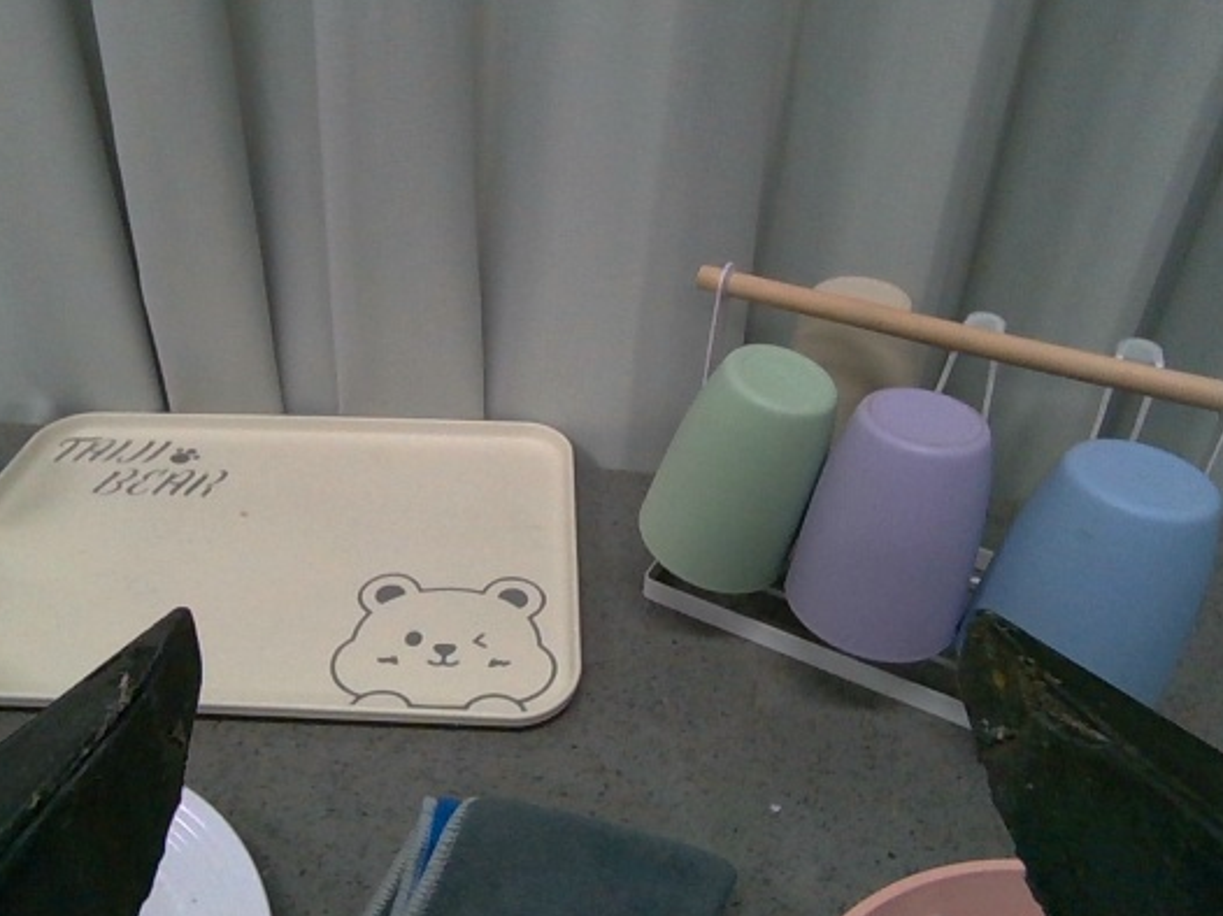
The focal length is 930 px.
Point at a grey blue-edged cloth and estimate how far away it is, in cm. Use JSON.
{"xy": [496, 884], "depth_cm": 35.9}
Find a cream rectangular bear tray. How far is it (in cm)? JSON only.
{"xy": [368, 566], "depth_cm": 54.3}
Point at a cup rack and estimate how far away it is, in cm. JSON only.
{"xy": [759, 617], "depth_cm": 48.7}
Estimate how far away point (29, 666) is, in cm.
47.7
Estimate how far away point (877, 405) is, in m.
0.388
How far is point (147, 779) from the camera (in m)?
0.086
